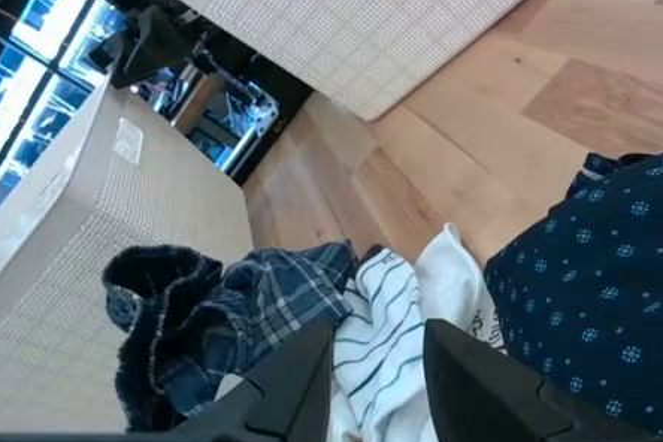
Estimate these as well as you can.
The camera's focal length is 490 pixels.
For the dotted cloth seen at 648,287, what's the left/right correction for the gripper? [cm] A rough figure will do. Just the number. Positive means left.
-8

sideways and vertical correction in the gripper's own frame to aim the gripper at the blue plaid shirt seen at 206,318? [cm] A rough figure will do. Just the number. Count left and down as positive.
9, 8

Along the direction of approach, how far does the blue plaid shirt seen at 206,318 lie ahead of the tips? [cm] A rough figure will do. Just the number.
17

